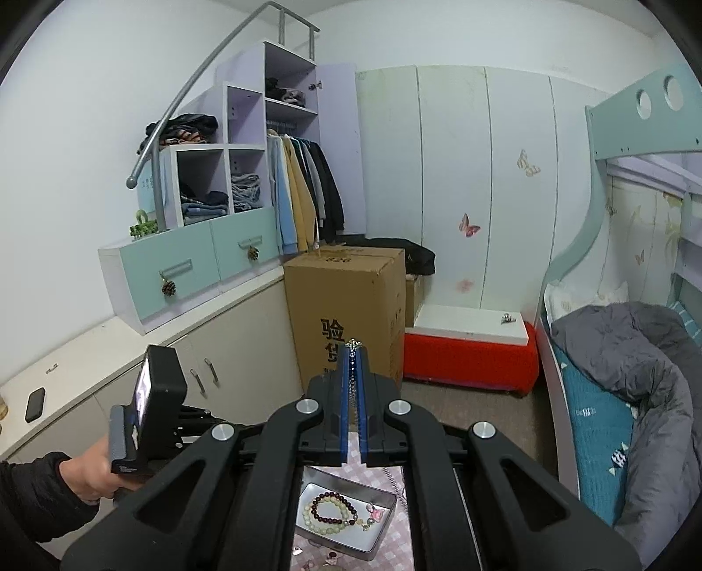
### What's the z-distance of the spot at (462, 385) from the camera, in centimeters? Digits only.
141.9

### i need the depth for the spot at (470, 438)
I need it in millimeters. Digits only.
64

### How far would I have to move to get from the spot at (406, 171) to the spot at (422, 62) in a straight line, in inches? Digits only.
27.7

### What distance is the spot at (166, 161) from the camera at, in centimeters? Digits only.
69.0

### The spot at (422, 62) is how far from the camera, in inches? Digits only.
43.7

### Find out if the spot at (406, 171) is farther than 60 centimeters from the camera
Yes.

